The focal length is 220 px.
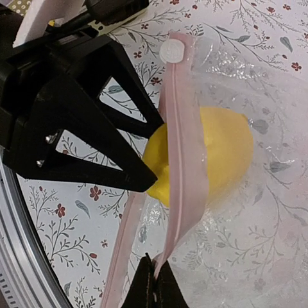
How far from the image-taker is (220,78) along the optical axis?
0.938 feet

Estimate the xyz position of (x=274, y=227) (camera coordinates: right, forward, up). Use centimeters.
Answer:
(15.1, 23.5, -9.2)

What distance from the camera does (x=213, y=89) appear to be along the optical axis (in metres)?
0.28

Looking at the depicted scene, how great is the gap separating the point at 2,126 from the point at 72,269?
25.5 cm

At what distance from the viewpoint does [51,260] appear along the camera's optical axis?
10.86 inches

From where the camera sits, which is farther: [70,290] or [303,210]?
[70,290]

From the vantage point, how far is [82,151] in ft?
0.98

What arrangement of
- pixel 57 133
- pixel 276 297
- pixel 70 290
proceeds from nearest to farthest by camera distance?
pixel 57 133
pixel 276 297
pixel 70 290

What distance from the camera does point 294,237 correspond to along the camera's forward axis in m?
0.23

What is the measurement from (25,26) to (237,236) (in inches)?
11.16

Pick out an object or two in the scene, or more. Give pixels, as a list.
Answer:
- large clear crinkly zip-top bag [291, 192]

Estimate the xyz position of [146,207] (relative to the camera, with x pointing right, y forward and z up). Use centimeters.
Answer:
(-1.0, 26.8, -6.7)

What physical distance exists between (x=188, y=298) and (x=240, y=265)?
7.9cm

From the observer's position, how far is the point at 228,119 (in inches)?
6.00

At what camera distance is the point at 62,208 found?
28.8cm

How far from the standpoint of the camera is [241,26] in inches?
11.63

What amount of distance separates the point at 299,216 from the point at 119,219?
234mm

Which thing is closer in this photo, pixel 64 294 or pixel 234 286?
pixel 234 286
